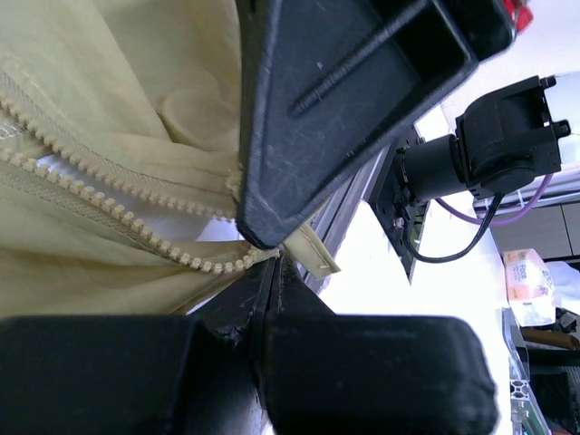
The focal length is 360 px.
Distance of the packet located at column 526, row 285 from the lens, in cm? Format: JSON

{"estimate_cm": 73.0}

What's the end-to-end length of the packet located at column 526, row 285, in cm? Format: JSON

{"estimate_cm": 16.1}

